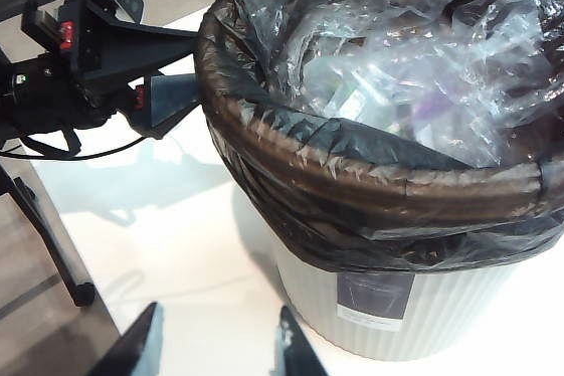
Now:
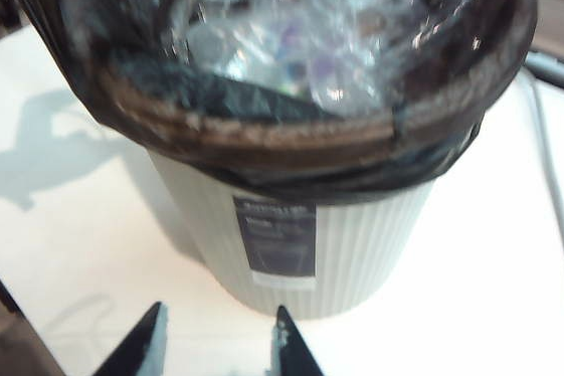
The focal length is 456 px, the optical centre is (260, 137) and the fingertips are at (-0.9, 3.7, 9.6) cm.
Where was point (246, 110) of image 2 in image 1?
[373, 154]
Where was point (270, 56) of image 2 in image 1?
[385, 96]
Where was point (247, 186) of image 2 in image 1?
[359, 226]
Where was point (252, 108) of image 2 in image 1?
[379, 152]
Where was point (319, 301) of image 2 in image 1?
[400, 343]
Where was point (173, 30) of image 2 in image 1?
[288, 62]
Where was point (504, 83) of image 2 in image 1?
out of view
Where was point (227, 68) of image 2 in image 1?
[341, 105]
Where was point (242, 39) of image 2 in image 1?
[358, 77]
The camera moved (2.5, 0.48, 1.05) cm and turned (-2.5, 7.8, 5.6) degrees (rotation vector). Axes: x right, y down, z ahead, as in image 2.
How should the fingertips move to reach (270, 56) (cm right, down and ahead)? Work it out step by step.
In image 1: (385, 96)
Lens distortion: small
Without the rotation = (385, 96) rotated by (2.5, -7.8, -5.6) degrees = (315, 68)
Parallax in x = 315 - 270 = 45 px
Pixels from centre = 315 - 260 = 55 px
Depth = (focal length * move right - pixels from centre * move ahead) / parallax = (456 * 2.5 - 55 * 1.05) / 45 = (1140 - 57.75) / 45 = 1082.25 / 45 = 24.1 cm
Right of the camera = (x - centre x) * depth / focal length = (270 - 260) * 24.1 / 456 = 0.5 cm
Down from the camera = (y - centre y) * depth / focal length = (56 - 137) * 24.1 / 456 = -4.3 cm
Offset = (right, down, depth) - fingertips = (0.5, -4.3, 24.1) - (-0.9, 3.7, 9.6) = (1.4, -8.0, 14.5) cm
If I closed now, would that point be between the fingertips? no
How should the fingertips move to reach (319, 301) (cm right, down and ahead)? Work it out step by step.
In image 1: (400, 343)
Lens distortion: small
Without the rotation = (400, 343) rotated by (2.5, -7.8, -5.6) degrees = (350, 302)
Parallax in x = 350 - 319 = 31 px
Pixels from centre = 350 - 260 = 90 px
Depth = (focal length * move right - pixels from centre * move ahead) / parallax = (456 * 2.5 - 90 * 1.05) / 31 = (1140 - 94.5) / 31 = 1045.5 / 31 = 33.7 cm
Right of the camera = (x - centre x) * depth / focal length = (319 - 260) * 33.7 / 456 = 4.4 cm
Down from the camera = (y - centre y) * depth / focal length = (301 - 137) * 33.7 / 456 = 12.1 cm
Offset = (right, down, depth) - fingertips = (4.4, 12.1, 33.7) - (-0.9, 3.7, 9.6) = (5.3, 8.4, 24.1) cm
If I closed now, would that point be between the fingertips? no
